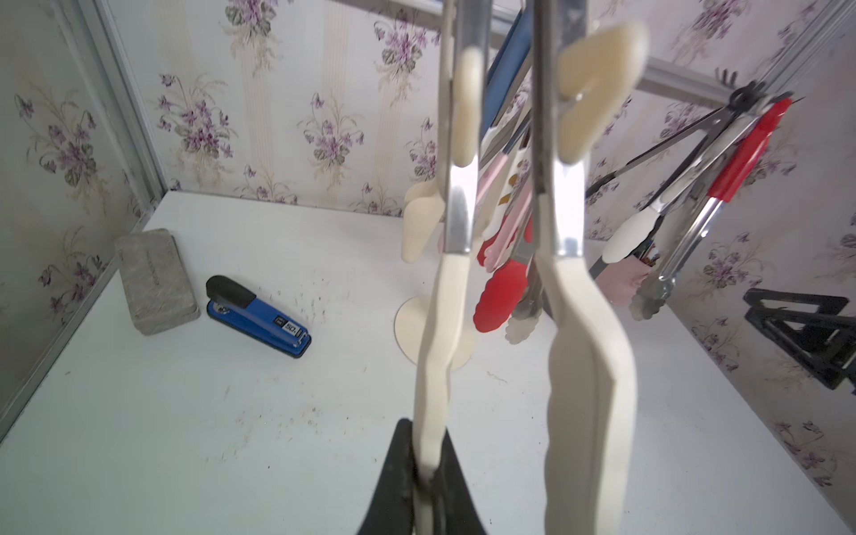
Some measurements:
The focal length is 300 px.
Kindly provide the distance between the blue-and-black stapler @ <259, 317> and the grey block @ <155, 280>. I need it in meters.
About 0.154 meters apart.

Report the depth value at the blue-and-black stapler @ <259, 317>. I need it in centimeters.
The camera is 39.8 centimeters from the blue-and-black stapler @ <259, 317>.

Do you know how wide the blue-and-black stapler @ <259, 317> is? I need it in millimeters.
About 51 millimeters, judging by the image.

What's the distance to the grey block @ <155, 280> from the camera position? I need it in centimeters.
The camera is 40.7 centimeters from the grey block @ <155, 280>.

